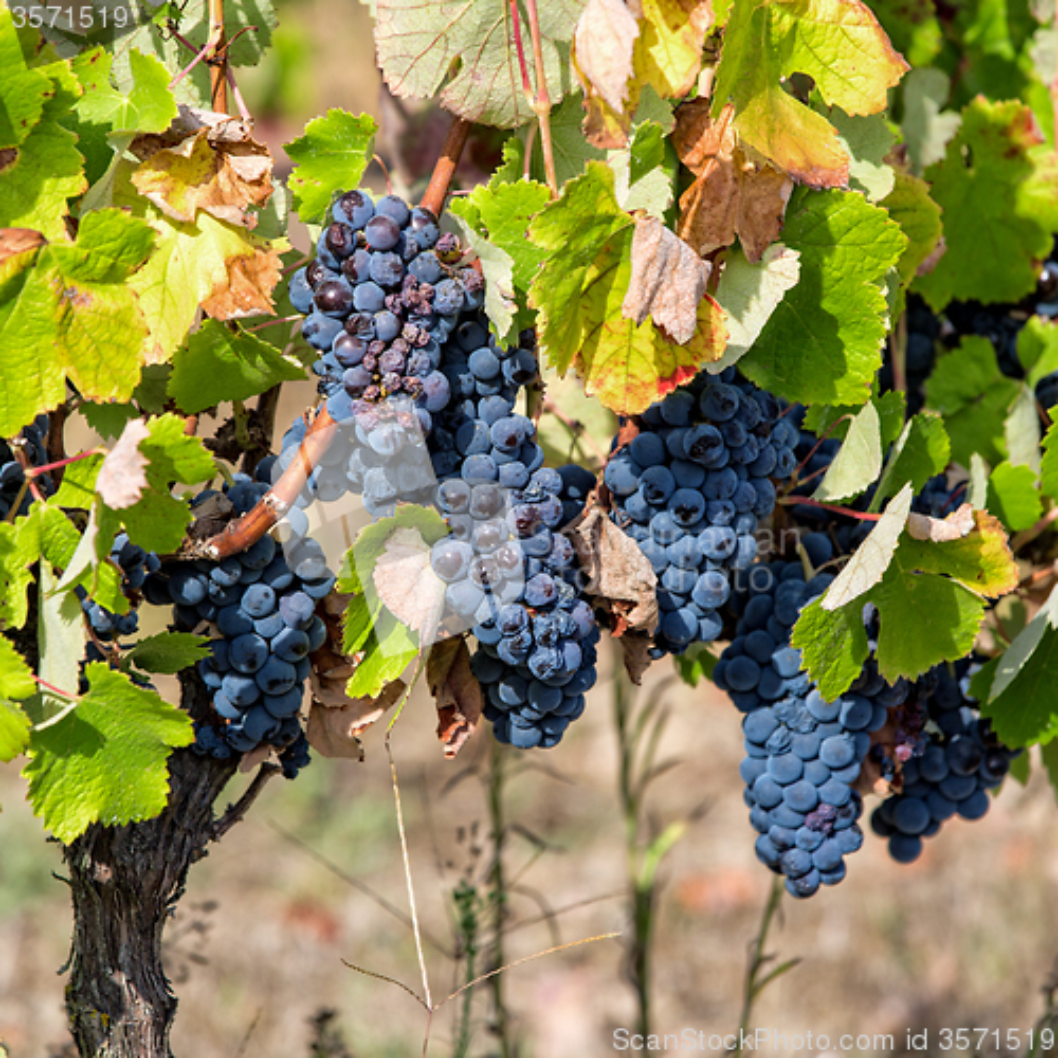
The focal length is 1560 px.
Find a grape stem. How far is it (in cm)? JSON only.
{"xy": [828, 506], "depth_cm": 85.2}
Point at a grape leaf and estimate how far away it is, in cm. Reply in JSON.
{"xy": [599, 301], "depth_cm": 76.8}
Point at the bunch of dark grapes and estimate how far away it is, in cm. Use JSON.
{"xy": [798, 733], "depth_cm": 89.1}
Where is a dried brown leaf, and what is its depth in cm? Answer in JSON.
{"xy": [726, 187], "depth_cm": 77.0}
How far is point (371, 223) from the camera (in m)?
0.74
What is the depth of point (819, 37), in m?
0.77
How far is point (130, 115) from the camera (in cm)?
77.5
